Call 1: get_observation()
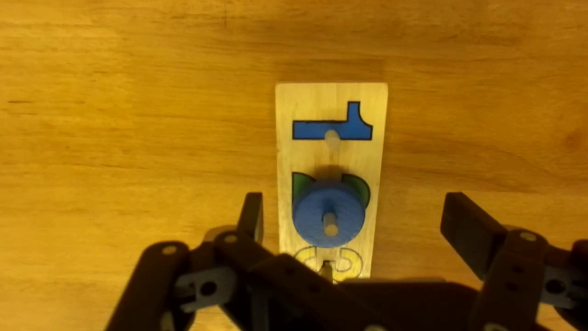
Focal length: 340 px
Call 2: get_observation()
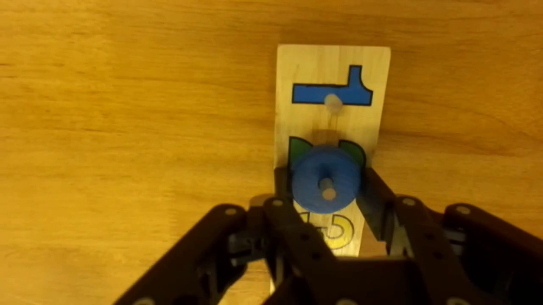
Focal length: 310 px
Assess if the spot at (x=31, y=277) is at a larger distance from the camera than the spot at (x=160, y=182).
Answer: yes
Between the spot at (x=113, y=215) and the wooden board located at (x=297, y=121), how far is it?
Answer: 0.131 m
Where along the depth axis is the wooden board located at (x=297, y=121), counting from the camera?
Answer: 0.164 m
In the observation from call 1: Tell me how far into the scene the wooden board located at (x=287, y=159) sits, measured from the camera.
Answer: 0.180 m
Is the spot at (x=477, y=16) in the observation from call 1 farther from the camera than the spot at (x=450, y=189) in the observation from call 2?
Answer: no
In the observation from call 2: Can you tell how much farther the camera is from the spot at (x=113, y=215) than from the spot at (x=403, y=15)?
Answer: 0.048 m
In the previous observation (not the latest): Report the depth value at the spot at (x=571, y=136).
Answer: 0.176 m
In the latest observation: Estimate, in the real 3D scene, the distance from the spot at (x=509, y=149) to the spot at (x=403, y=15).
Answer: 0.097 m
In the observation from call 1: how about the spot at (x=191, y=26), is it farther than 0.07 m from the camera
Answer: yes
